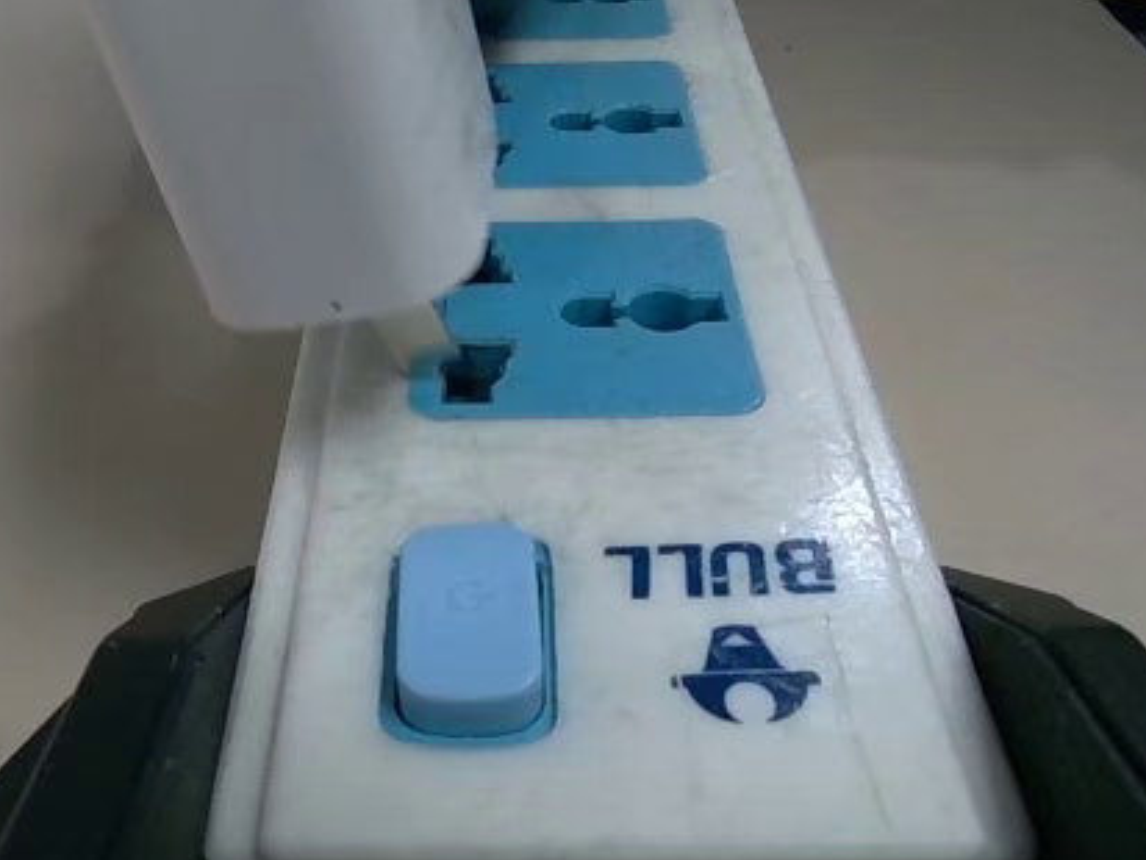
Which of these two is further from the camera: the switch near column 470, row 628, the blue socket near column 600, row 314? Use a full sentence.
For the switch near column 470, row 628 versus the blue socket near column 600, row 314, the deeper object is the blue socket.
